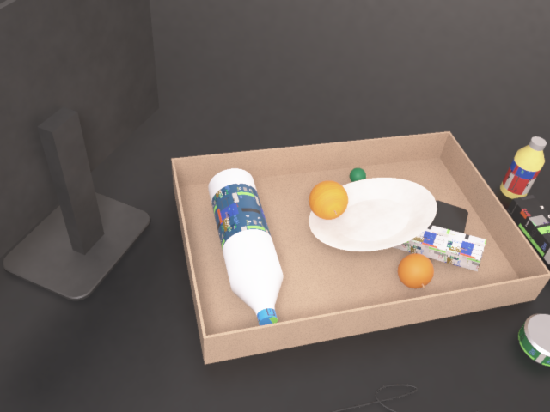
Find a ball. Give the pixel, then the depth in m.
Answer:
[357,174], 1.151 m

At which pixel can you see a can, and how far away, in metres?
[546, 340], 0.899 metres

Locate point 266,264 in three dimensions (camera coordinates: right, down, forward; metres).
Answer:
(-0.013, 0.095, 0.901)

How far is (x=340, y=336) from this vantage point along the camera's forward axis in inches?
36.03

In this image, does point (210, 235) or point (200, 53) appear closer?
point (210, 235)

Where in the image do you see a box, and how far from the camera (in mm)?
(547, 237), 1060 mm

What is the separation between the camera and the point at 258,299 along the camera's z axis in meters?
0.88

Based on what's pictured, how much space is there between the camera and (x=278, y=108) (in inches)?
53.03

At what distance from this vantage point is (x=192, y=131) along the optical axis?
126.1 cm

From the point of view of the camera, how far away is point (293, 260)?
1020 millimetres

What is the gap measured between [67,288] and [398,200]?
61.0cm

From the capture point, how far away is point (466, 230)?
3.625ft

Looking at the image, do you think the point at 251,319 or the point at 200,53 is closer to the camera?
the point at 251,319

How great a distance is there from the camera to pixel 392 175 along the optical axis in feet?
3.95

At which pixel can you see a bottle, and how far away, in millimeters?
(246, 242), 929 millimeters

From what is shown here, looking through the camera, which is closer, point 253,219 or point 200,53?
point 253,219

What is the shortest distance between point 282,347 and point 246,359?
6.0 centimetres

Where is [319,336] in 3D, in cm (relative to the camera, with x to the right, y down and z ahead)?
(7.1, 20.9, 89.5)

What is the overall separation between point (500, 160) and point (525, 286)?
41.3 cm

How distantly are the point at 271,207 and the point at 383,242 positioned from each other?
25.2 cm

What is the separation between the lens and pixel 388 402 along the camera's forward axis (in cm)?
84.4
